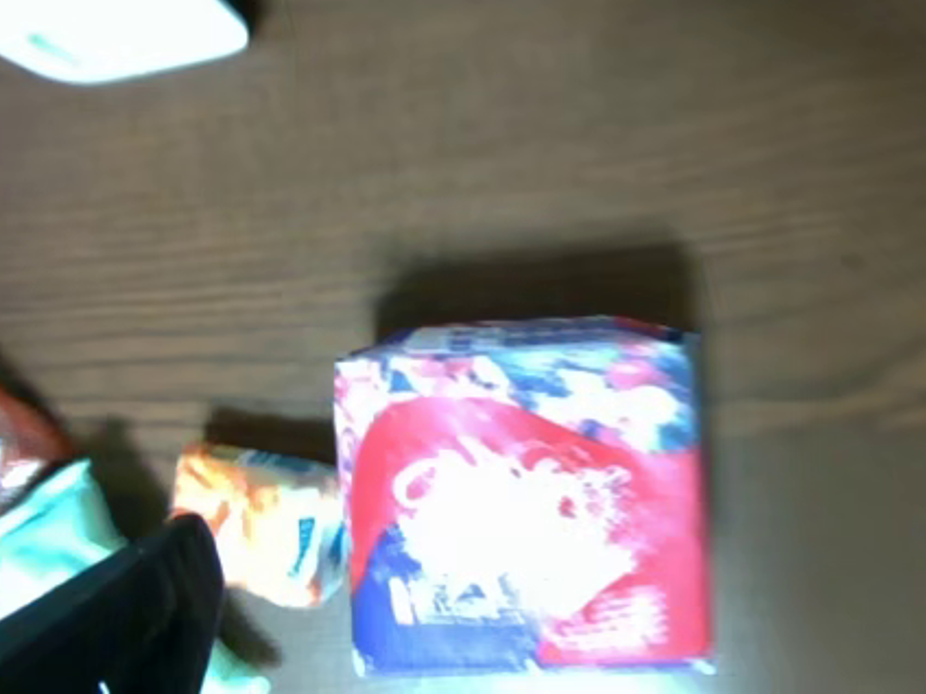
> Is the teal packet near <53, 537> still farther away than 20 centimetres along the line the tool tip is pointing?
No.
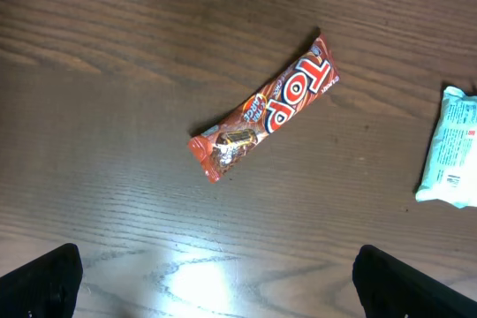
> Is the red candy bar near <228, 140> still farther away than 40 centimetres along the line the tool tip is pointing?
No.
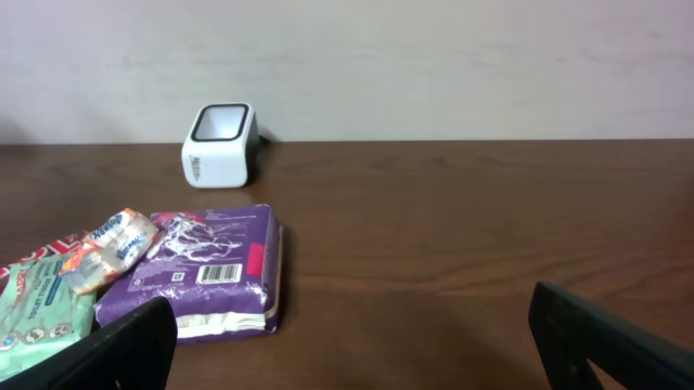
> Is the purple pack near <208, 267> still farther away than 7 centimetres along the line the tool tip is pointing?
Yes.
